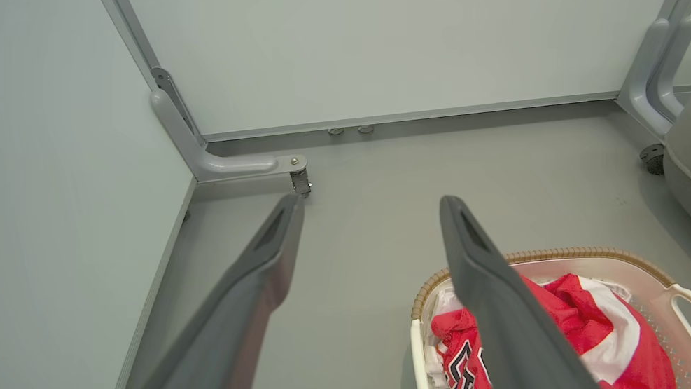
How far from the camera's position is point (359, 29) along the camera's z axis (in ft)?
1.96

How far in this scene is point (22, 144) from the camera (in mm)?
319

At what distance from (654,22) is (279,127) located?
0.77 meters

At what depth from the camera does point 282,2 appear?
0.56 m

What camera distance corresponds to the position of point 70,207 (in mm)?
369

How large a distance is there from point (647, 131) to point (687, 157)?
0.29 m

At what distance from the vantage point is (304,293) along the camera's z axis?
55.6cm

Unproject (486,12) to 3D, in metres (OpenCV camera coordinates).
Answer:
(0.250, -0.323, 0.584)

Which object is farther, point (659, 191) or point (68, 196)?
point (659, 191)

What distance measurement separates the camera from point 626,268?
0.37m

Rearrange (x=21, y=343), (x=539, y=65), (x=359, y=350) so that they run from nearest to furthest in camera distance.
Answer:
(x=21, y=343), (x=359, y=350), (x=539, y=65)

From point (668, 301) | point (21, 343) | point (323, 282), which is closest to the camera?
point (21, 343)

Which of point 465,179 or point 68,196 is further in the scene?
point 465,179

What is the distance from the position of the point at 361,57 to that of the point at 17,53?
0.48m

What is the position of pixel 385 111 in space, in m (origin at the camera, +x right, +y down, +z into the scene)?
(0.086, -0.176, 0.720)

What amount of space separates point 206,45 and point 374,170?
391mm

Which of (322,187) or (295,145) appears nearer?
(322,187)

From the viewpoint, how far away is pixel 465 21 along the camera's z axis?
593 mm

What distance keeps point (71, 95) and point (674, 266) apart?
2.843 ft

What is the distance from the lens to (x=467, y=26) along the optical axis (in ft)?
1.97

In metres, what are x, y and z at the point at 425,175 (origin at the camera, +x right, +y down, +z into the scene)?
(0.167, -0.040, 0.703)

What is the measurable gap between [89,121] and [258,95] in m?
0.32

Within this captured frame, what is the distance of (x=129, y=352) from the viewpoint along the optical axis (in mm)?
433
